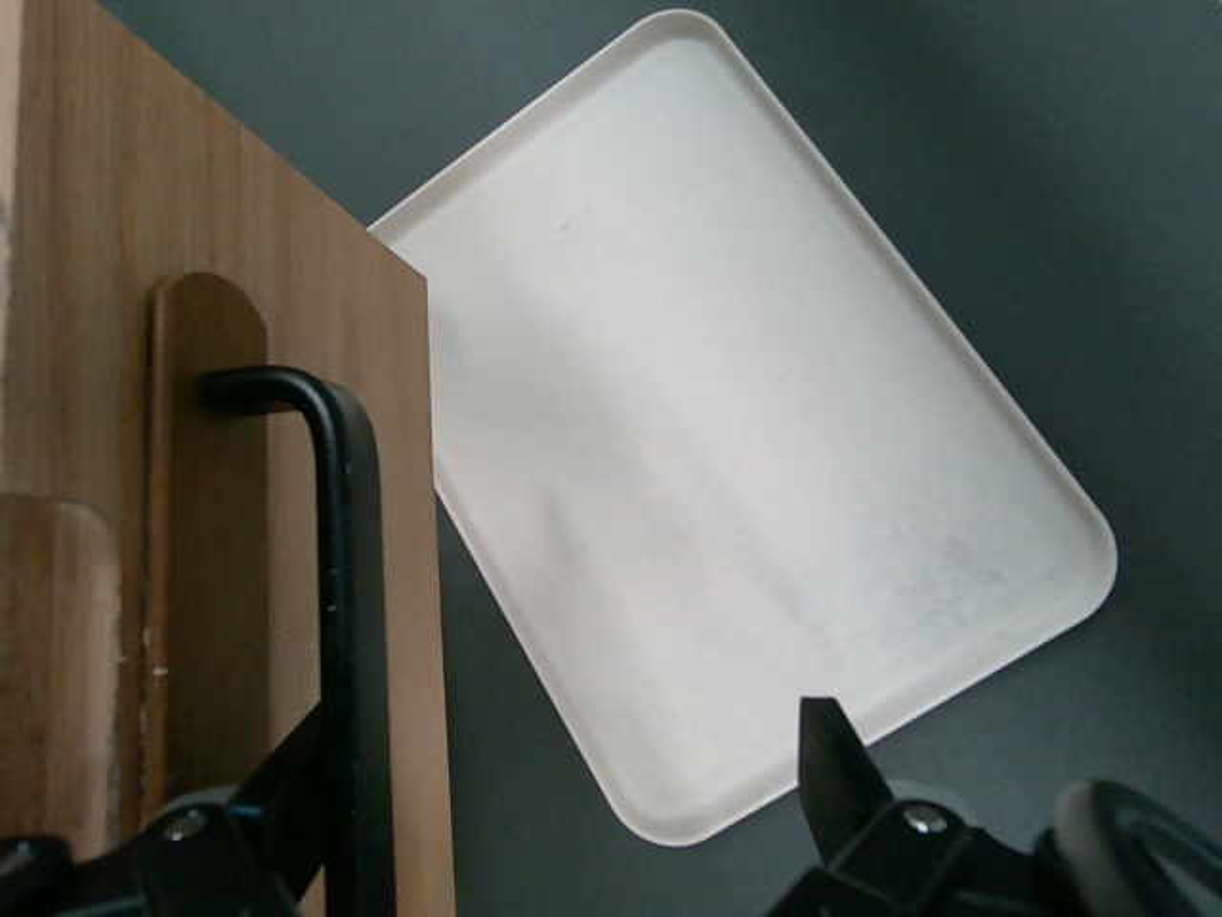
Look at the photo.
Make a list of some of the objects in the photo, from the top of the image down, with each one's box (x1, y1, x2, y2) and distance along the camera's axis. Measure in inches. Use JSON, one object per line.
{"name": "wooden box", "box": [0, 0, 454, 915], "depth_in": 5.7}
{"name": "white tray", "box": [374, 11, 1117, 844], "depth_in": 15.2}

